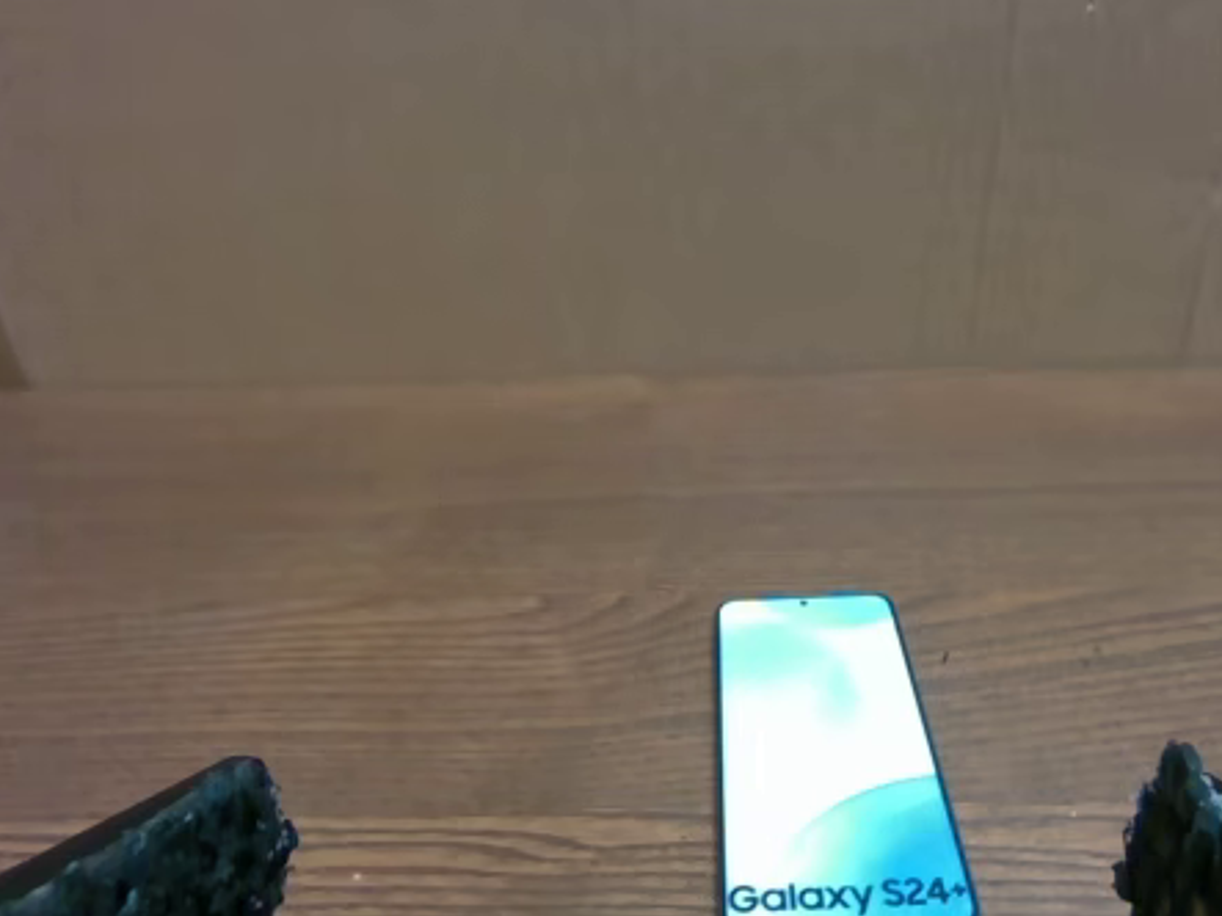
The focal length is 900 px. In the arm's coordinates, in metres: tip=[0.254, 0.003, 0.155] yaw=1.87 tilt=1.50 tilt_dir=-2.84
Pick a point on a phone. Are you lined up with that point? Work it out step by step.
Phone: at (842, 873)
Where the gripper would land, going straight down: below the picture
Gap right in the picture ~ 0.034 m
Gap up in the picture ~ 0.109 m
Picture right, in the arm's axes = (cos(yaw), sin(yaw)) = (cos(1.87), sin(1.87)) = (-0.295, 0.956)
Picture up, in the arm's axes = (-sin(yaw), cos(yaw)) = (-0.956, -0.295)
Move = gap right * picture right + gap up * picture up = 0.034 * (-0.295, 0.956) + 0.109 * (-0.956, -0.295) = (-0.114, 0.000) m
Target = tip + move = (0.254, 0.003) + (-0.114, 0.000) = (0.140, 0.003) m
Length of the move = sqrt((-0.114)**2 + 0.000**2) = 0.114 m
Lined up (within 0.02 m)? 0.114 >= 0.02, so no
